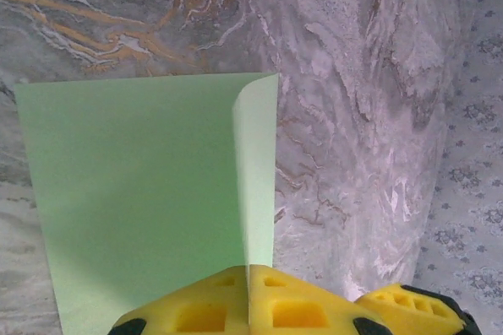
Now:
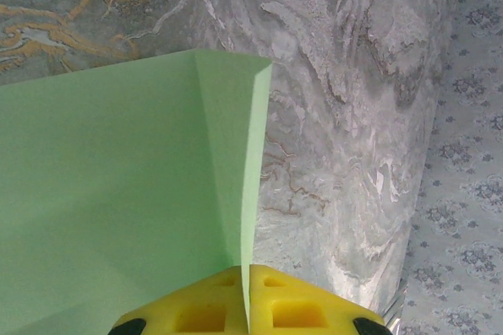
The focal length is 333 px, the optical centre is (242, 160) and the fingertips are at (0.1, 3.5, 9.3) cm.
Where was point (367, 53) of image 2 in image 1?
[390, 75]
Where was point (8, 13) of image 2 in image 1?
[110, 21]
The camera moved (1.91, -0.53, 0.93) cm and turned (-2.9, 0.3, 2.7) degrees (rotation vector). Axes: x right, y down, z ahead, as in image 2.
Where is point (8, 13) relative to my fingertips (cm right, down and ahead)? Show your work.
Match in image 1: (110, 21)
Lens distortion: small
Corrected for the turn = (110, 21) rotated by (2.9, -0.3, -2.7) degrees = (98, 7)
Shift in x = 98 − 8 = 90 px
Pixels from centre = 98 − 242 = -144 px
Depth = (focal length × move right − pixels from centre × move ahead) / shift = (333 × 1.91 − (-144) × 0.93) / 90 = (636.03 − (-133.92)) / 90 = 769.95 / 90 = 8.6 cm
Right of the camera = (x − centre x) × depth / focal length = (8 − 242) × 8.6 / 333 = -6.0 cm
Down from the camera = (y − centre y) × depth / focal length = (13 − 160) × 8.6 / 333 = -3.8 cm
From the fingertips = (right, down, depth) − fingertips = (-6.0, -3.8, 8.6) − (0.1, 3.5, 9.3) = (-6.1, -7.3, -0.7) cm
Would closing now pinch that exact spot? no
